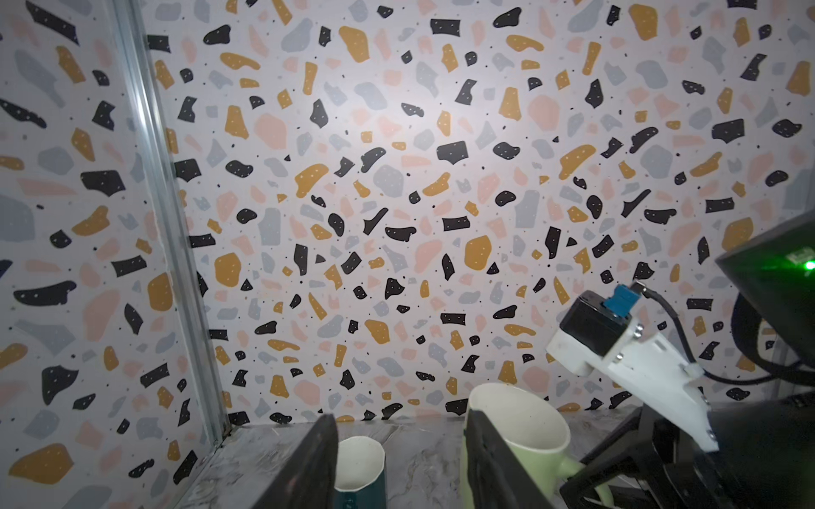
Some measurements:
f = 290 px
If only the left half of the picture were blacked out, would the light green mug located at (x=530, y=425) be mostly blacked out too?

no

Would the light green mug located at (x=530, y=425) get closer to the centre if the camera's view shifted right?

yes

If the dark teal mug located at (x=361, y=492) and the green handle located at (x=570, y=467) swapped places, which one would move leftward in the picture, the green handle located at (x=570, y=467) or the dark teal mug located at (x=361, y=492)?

the green handle

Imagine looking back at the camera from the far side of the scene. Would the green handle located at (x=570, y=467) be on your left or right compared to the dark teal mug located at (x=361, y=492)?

left

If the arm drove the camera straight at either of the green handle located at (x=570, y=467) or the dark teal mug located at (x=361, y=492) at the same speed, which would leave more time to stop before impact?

the dark teal mug

